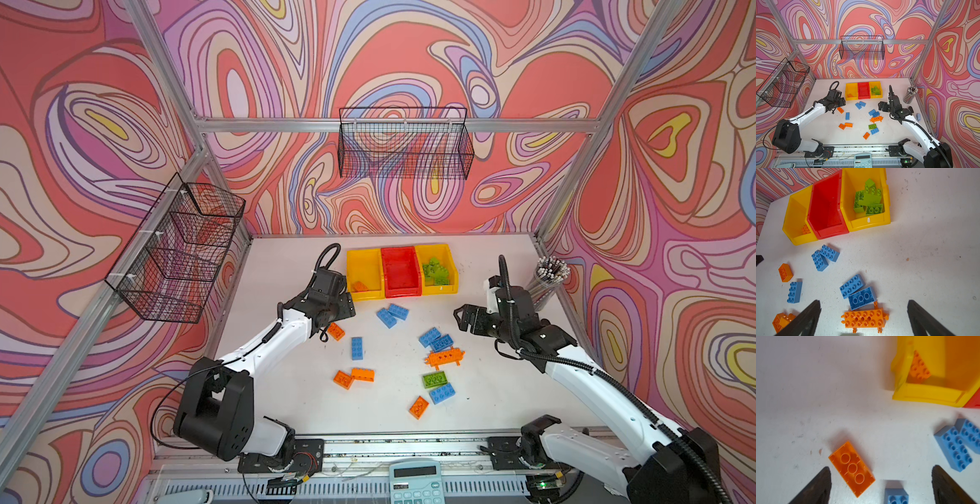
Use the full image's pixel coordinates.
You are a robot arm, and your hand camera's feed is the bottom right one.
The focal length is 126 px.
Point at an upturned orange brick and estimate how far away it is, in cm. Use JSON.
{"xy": [851, 469], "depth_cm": 17.4}
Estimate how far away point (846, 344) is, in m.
0.21
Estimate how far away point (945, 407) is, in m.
0.23
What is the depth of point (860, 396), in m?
0.21
